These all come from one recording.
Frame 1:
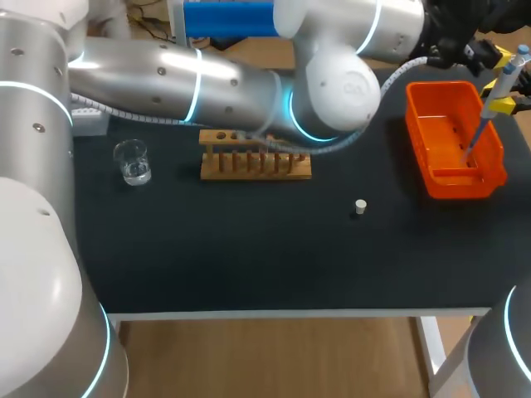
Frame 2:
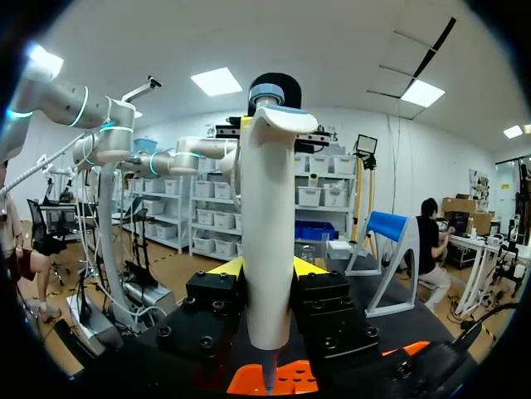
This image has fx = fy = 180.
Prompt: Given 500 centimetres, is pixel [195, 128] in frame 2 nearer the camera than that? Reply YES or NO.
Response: YES

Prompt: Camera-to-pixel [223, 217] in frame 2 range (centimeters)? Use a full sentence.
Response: The distance from the camera to pixel [223, 217] in frame 2 is 239 centimetres.

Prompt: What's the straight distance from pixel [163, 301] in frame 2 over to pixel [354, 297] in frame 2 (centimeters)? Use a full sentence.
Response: A string stretched from pixel [163, 301] in frame 2 to pixel [354, 297] in frame 2 would measure 116 centimetres.

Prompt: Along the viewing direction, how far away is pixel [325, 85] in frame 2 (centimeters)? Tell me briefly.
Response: Pixel [325, 85] in frame 2 sits 204 centimetres from the camera.

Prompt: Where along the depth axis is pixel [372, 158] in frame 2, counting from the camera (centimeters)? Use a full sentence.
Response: Pixel [372, 158] in frame 2 lies at roughly 195 centimetres from the camera.

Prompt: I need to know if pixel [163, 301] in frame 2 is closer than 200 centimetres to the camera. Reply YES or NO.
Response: YES

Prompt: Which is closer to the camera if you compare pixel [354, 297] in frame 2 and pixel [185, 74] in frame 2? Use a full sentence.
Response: In the depth comparison of pixel [354, 297] in frame 2 and pixel [185, 74] in frame 2, the closer one is pixel [354, 297] in frame 2.

